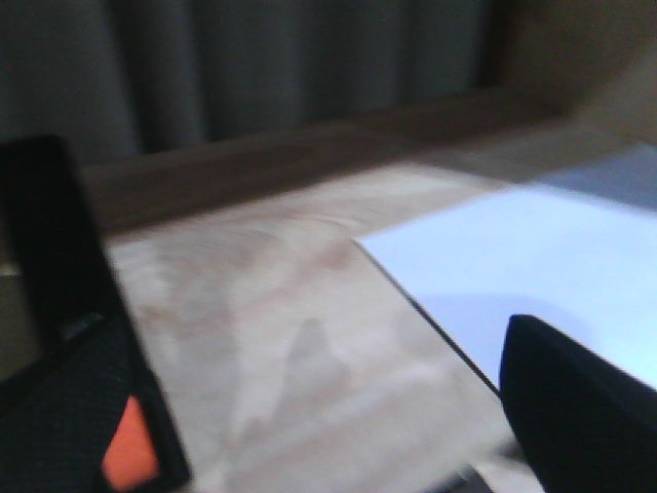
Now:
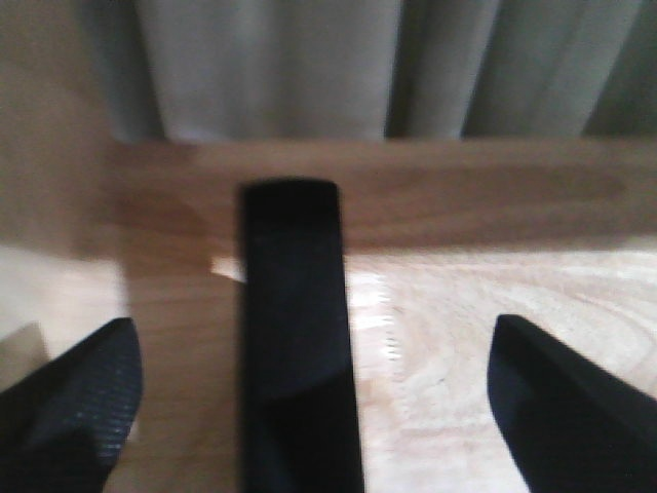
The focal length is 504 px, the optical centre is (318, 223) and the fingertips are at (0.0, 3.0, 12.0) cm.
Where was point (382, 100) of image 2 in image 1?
[126, 128]
